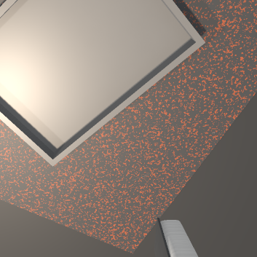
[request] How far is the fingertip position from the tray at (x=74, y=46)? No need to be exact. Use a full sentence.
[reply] From the end effector fingertips to the tray it is 9in.
